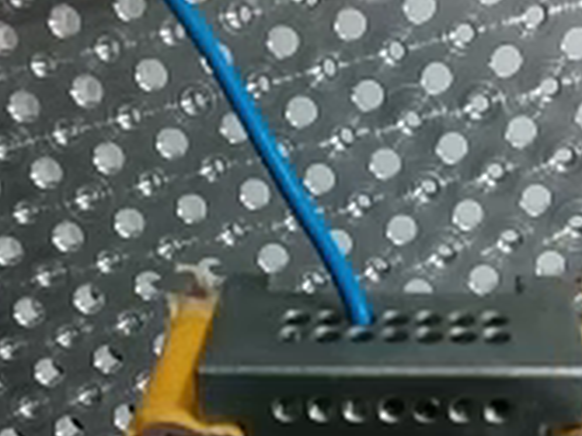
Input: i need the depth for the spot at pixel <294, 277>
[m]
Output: 0.348 meters
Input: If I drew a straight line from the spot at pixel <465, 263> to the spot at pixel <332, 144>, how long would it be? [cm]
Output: 5.7 centimeters
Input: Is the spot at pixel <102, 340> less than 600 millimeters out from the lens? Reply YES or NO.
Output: YES
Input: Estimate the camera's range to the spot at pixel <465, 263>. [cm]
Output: 33.6 centimeters
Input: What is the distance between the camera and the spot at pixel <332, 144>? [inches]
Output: 13.3 inches
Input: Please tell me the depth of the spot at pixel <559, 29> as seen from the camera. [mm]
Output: 317 millimeters
